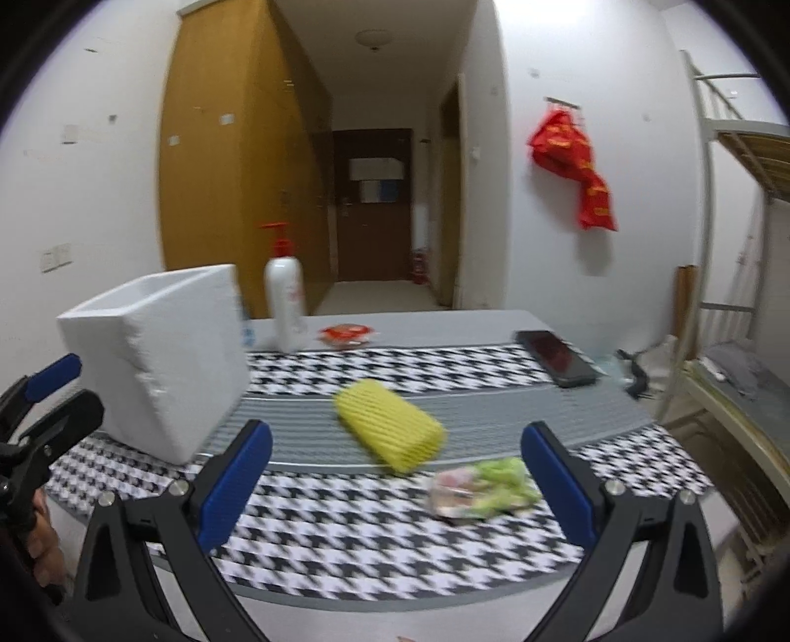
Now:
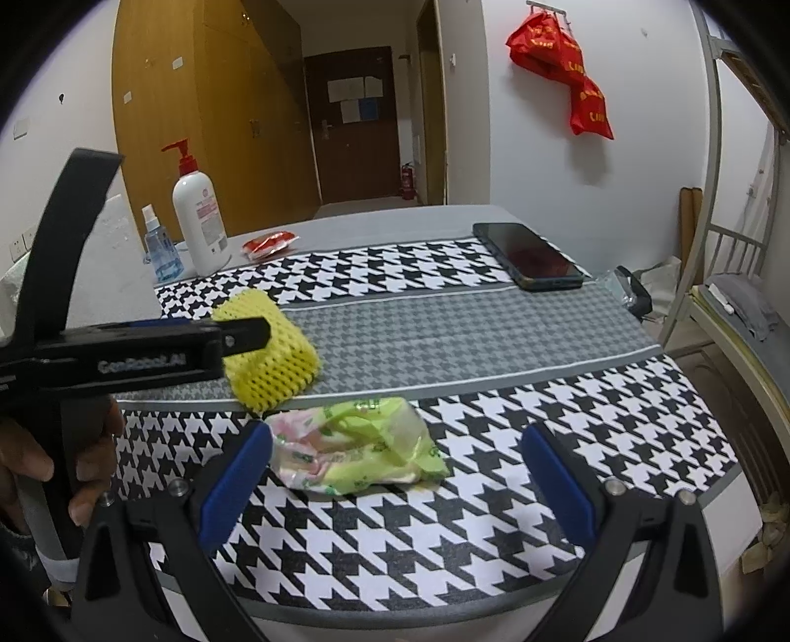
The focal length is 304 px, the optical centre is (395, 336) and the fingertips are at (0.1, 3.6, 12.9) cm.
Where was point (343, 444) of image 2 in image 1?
[485, 486]
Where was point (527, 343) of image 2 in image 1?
[567, 425]
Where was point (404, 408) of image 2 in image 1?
[518, 463]
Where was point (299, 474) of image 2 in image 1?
[456, 507]
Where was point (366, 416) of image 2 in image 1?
[502, 468]
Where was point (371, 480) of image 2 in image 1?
[501, 506]
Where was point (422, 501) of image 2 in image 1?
[526, 517]
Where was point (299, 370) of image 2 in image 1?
[433, 444]
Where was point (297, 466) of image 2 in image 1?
[455, 503]
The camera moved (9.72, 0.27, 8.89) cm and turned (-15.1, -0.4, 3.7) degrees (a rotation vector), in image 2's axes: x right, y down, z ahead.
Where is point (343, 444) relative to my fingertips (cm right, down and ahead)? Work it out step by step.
In image 1: (485, 486)
Lens distortion: too large to triangulate
Depth by eye ≈ 12.8 cm
Right of the camera ≈ -2.4 cm
Down from the camera ≈ 4.8 cm
Offset = (right, down, depth) - fingertips = (-2.4, 4.8, 12.8) - (0.1, 3.6, 12.9) = (-2.5, 1.2, -0.1) cm
Between the fingers? maybe
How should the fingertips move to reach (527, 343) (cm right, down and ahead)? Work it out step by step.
In image 1: (567, 425)
Lens distortion: too large to triangulate
Depth by eye ≈ 20.5 cm
Right of the camera ≈ 9.5 cm
Down from the camera ≈ 0.6 cm
Offset = (right, down, depth) - fingertips = (9.5, 0.6, 20.5) - (0.1, 3.6, 12.9) = (9.4, -3.0, 7.6) cm
Between the fingers? no
